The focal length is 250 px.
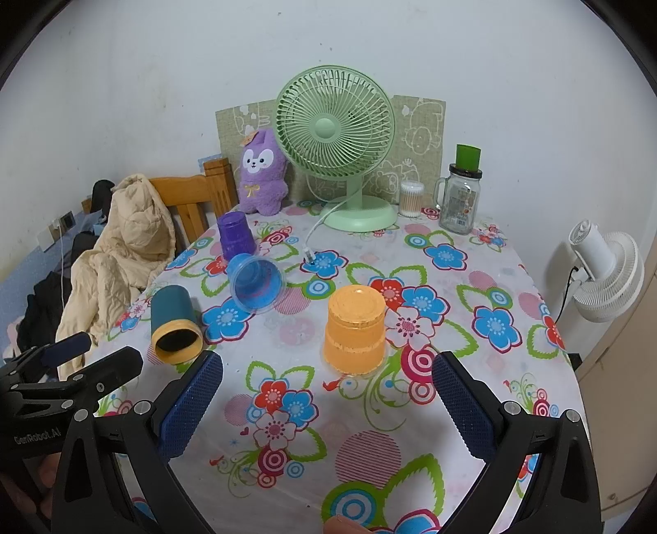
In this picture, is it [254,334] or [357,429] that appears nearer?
[357,429]

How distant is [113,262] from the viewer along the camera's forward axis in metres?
0.512

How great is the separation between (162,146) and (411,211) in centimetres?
79.2

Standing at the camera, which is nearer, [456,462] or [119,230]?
[456,462]

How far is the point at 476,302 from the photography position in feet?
1.062

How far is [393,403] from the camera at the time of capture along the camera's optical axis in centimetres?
22.5

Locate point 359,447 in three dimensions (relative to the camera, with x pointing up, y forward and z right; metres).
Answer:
(-0.151, 0.192, 0.030)

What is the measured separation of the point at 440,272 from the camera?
15.16 inches

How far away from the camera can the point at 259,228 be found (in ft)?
1.790

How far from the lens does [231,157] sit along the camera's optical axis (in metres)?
0.625

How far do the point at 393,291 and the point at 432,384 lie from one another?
155 mm

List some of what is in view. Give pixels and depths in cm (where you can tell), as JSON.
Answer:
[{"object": "orange cup", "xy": [355, 330], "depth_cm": 21.7}, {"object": "blue cup", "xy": [254, 283], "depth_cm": 35.9}, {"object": "purple cup", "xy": [235, 236], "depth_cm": 41.2}, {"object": "white fan", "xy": [607, 279]}, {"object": "purple plush", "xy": [260, 176], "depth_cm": 54.8}, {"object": "beige jacket", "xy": [119, 250], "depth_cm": 59.7}]

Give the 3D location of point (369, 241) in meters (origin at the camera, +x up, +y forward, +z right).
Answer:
(0.075, 0.473, 0.082)

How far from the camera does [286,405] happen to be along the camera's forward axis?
9.10 inches

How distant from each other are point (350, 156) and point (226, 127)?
1.402 ft

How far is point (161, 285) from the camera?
1.310 ft

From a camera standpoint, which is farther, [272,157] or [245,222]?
[272,157]

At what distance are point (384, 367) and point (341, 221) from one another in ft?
1.101
